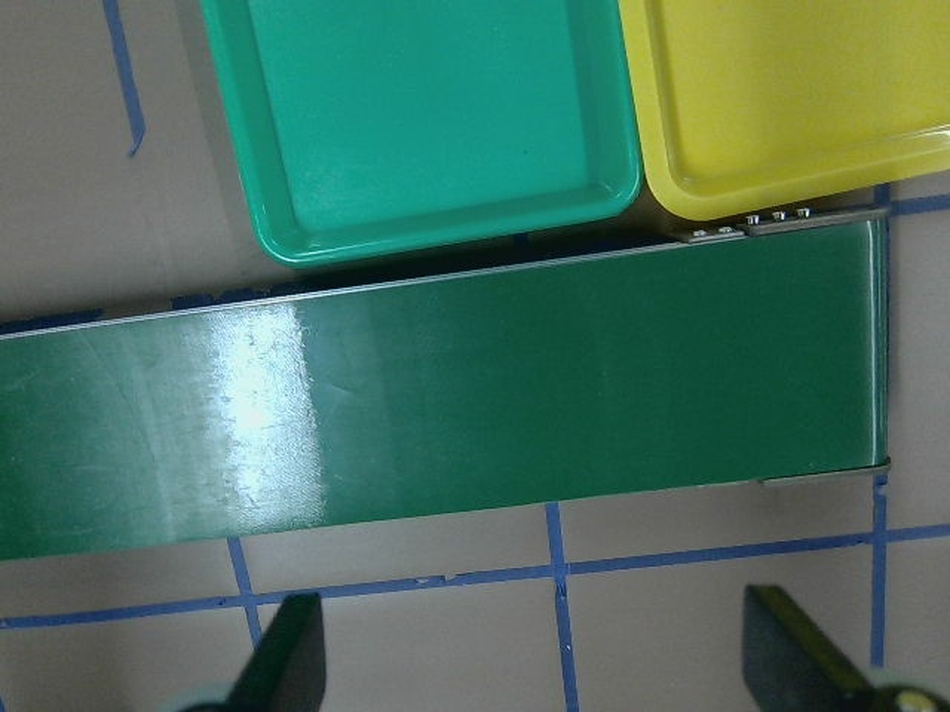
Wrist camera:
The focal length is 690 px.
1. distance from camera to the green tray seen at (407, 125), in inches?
17.7 inches
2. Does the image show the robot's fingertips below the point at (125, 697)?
No
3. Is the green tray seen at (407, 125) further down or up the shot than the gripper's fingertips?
Up
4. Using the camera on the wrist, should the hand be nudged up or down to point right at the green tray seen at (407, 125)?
Up
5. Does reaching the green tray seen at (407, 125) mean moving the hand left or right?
Left
